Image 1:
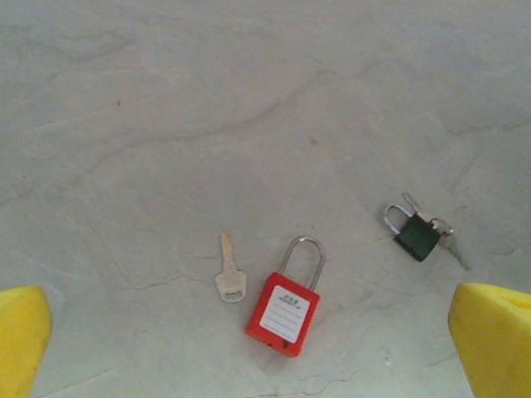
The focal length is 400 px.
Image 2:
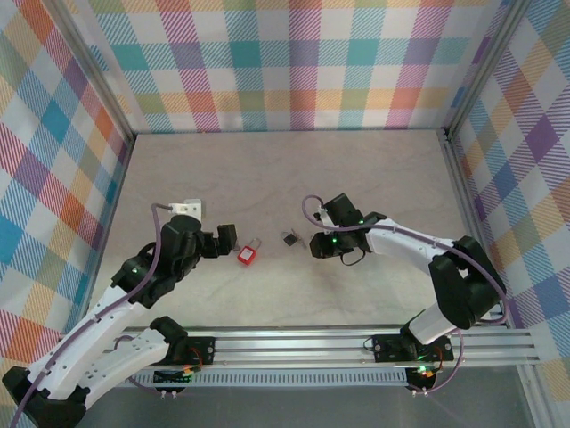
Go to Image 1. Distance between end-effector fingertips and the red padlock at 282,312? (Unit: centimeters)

roughly 20.0 cm

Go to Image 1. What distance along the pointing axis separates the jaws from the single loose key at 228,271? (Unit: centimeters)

roughly 16.5 cm

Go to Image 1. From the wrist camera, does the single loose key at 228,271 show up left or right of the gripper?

left

